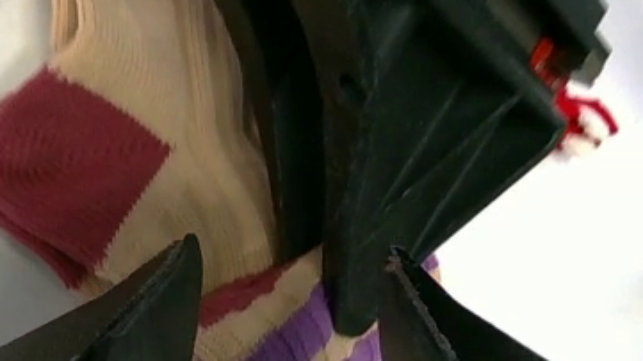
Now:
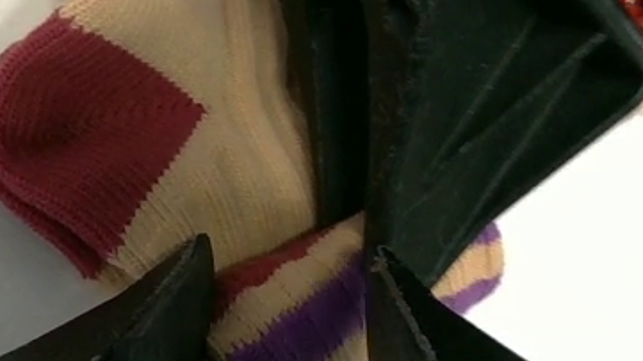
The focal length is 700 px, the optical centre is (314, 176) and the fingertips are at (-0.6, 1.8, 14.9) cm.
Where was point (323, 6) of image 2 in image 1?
[281, 74]
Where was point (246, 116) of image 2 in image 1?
[207, 154]
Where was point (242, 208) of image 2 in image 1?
[207, 232]
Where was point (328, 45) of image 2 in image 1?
[285, 104]
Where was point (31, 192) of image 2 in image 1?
[23, 216]
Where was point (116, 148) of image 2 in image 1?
[96, 180]
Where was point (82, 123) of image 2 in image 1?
[67, 158]
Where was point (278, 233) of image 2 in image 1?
[240, 258]
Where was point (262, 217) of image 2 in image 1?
[225, 242]
